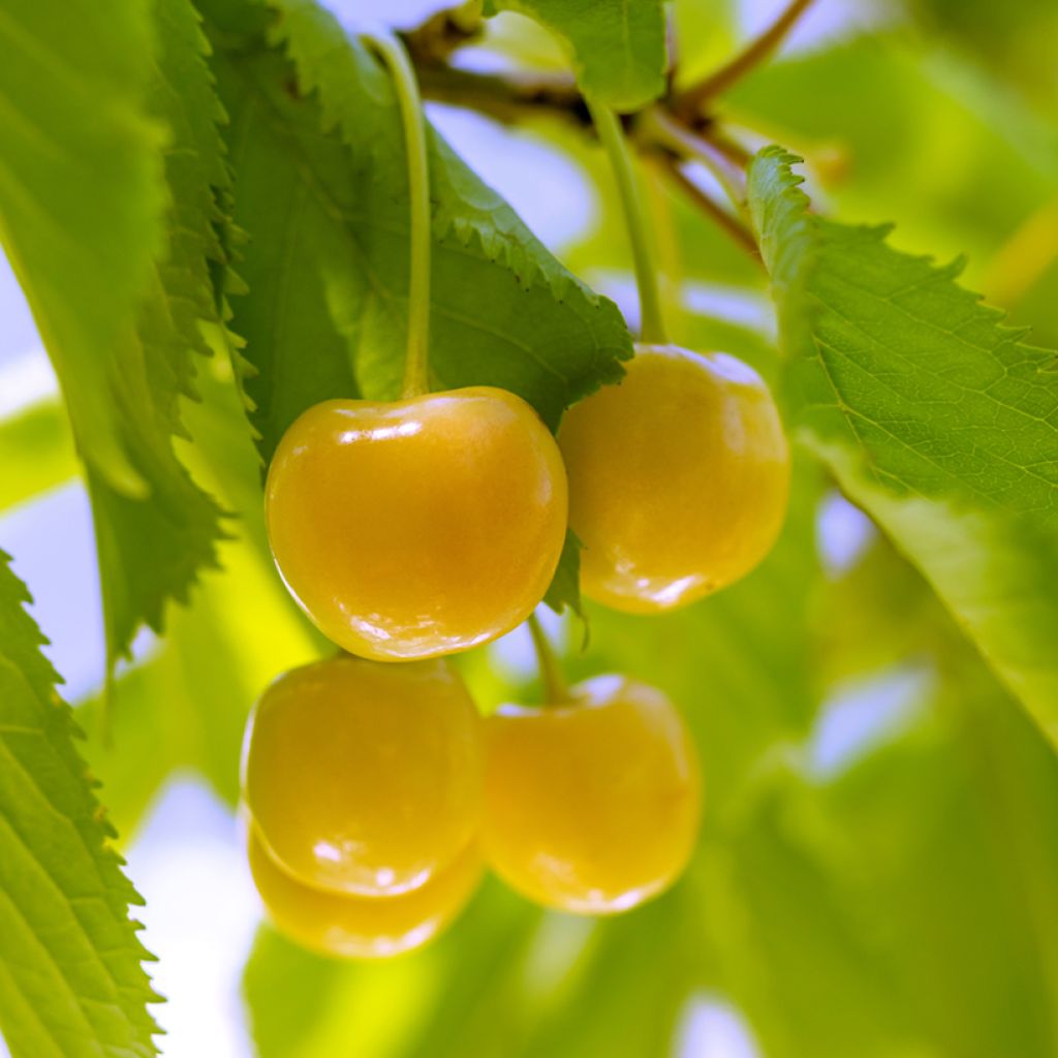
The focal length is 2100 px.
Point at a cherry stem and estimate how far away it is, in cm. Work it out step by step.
Position in the image: (415, 208)
Opposite edges: (394, 36), (426, 392)
Size in pixels = sqrt((426 - 394)**2 + (392 - 36)**2) = 357 px
Actual size ~ 2.9 cm
Depth = focal length * actual size / size in pixels = 2100 * 2.9 / 357 = 17.1 cm
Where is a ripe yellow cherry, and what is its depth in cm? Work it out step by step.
Position in the image: (417, 520)
Opposite edges: (270, 540), (566, 496)
Size in pixels = sqrt((566 - 270)**2 + (540 - 496)**2) = 299 px
Actual size ~ 2.2 cm
Depth = focal length * actual size / size in pixels = 2100 * 2.2 / 299 = 15.5 cm
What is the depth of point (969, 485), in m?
0.16
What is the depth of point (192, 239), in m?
0.17
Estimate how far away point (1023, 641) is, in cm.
17.1
